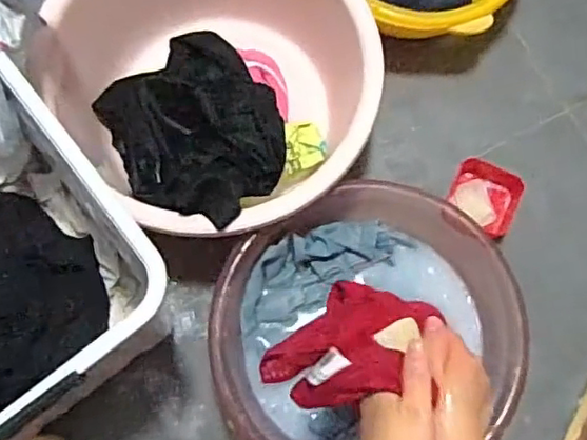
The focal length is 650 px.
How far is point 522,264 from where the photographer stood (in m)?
0.81

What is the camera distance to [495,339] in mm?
717

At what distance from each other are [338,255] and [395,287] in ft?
0.26

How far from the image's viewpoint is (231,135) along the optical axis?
75.9cm

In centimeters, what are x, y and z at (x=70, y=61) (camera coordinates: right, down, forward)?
(-26.0, -18.3, 79.3)

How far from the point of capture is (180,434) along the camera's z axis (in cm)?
76.4

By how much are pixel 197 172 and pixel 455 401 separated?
1.255 ft

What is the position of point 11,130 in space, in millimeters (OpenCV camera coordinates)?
(-274, -85, 656)

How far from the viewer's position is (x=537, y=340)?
78.0 cm

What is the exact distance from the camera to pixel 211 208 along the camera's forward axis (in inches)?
27.48

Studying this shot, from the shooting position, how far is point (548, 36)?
88.1cm

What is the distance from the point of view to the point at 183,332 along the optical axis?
80.2 centimetres

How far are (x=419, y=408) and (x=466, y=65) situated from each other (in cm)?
57.1

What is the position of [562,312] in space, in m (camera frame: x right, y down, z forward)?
(0.336, 0.117, 0.786)

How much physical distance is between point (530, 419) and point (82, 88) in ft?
2.22

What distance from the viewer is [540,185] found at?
0.81 metres

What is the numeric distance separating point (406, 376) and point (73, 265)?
1.678 feet
